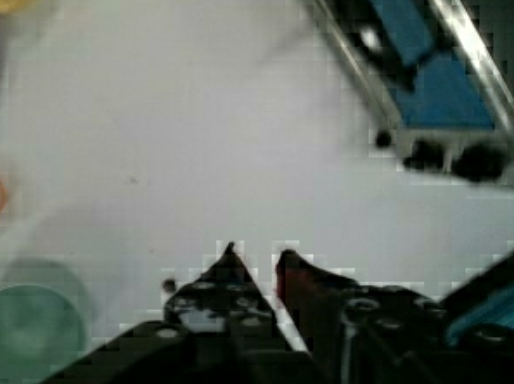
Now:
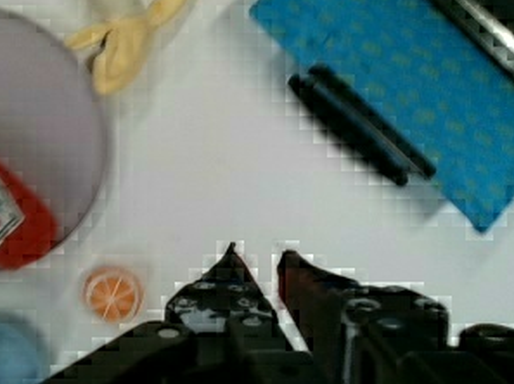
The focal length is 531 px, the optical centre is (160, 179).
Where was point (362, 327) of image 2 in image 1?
on the gripper
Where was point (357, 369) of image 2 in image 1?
on the gripper
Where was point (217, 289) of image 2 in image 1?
on the gripper
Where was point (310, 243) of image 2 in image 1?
hidden
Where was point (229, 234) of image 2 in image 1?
hidden
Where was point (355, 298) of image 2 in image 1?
on the gripper
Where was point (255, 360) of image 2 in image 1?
on the gripper
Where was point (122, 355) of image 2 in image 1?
on the gripper
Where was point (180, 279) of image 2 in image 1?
hidden
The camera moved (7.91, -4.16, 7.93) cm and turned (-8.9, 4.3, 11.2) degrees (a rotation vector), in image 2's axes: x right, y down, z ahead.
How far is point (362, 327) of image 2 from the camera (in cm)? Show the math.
In image 1: it moves with the camera, so can't triangulate
Depth by eye: about 12.0 cm
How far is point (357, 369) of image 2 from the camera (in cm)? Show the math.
In image 1: it moves with the camera, so can't triangulate
Depth by eye: about 12.4 cm
